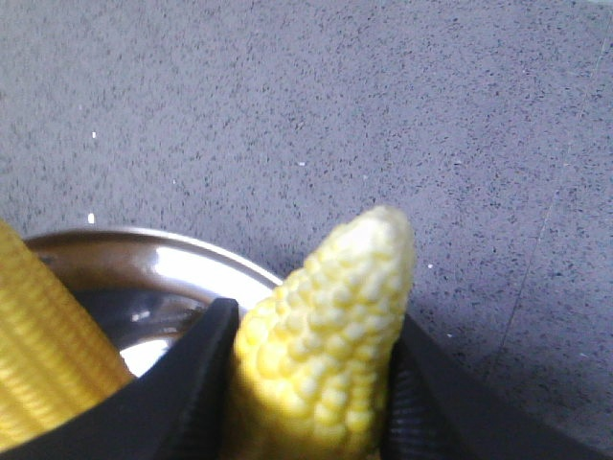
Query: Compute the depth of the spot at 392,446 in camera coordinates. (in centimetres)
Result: The spot at 392,446 sits about 9.6 centimetres away.
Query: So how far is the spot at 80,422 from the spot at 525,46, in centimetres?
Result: Just about 37.5 centimetres.
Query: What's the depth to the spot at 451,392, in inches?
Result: About 3.0 inches from the camera.
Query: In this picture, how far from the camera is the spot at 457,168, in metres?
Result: It's 0.314 metres away.
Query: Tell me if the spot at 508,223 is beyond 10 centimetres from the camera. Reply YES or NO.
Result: YES.
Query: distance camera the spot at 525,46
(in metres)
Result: 0.350 metres, roughly.
